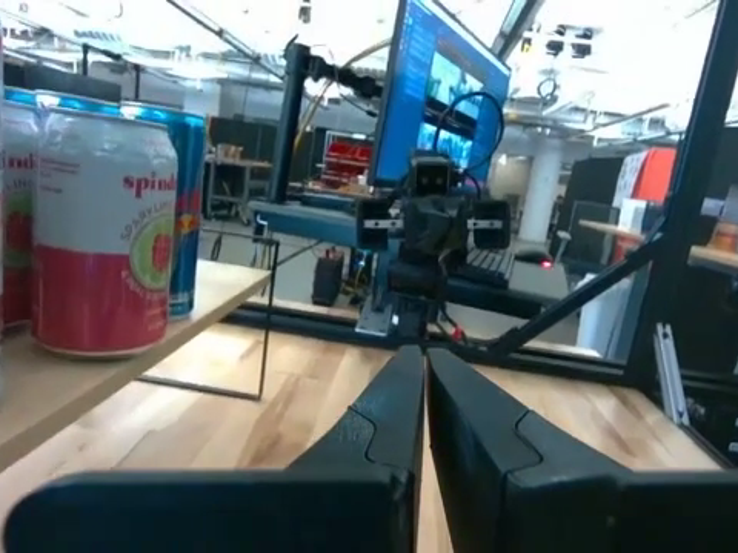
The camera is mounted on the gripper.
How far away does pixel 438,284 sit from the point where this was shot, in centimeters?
74.2 centimetres
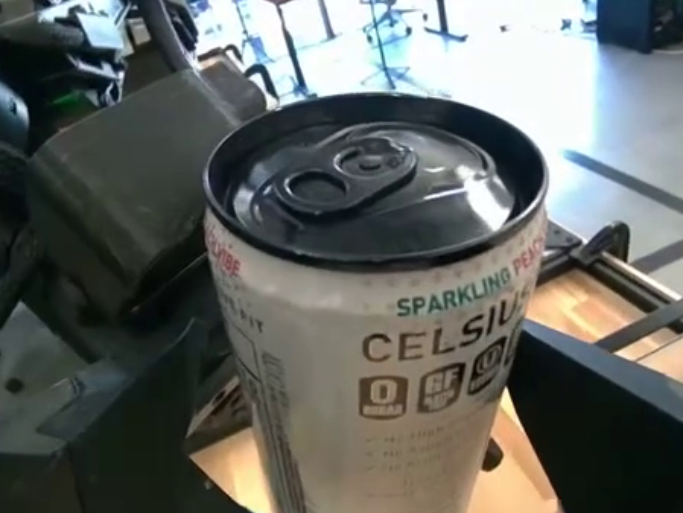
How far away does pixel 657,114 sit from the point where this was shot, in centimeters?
250.8 centimetres
